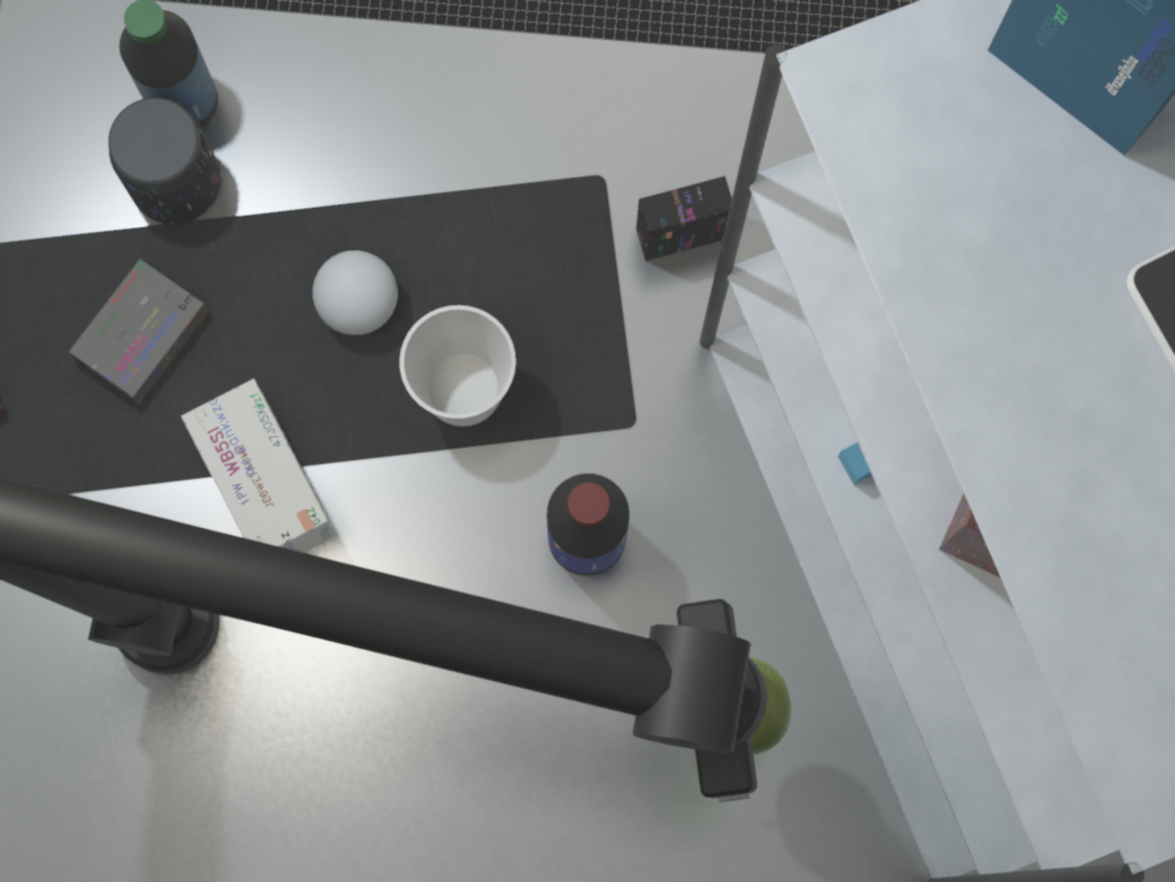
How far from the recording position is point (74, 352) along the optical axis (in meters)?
1.828

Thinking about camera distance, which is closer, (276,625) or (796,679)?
(276,625)

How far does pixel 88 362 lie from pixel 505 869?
0.514 meters

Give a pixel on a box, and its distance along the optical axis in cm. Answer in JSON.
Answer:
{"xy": [258, 470], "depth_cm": 176.9}

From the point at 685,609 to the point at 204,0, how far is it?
1292 millimetres

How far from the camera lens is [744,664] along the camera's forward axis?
1.391 m

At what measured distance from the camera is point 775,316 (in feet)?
5.394

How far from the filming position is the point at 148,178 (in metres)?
1.775

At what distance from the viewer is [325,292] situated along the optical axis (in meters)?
1.807

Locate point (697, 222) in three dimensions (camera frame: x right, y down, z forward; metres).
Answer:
(0.086, -0.170, 1.808)

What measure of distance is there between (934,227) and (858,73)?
0.094m

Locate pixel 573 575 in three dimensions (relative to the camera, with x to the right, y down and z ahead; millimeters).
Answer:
(-11, 106, 1825)

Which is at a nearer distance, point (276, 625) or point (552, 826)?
point (276, 625)

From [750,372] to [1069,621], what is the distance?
701mm

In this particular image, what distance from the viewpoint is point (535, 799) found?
1.791m

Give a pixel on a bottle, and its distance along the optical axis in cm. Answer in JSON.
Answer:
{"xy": [166, 60], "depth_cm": 175.9}

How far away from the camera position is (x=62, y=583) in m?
1.500

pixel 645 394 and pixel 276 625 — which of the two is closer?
pixel 276 625

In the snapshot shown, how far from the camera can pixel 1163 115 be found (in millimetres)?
1231
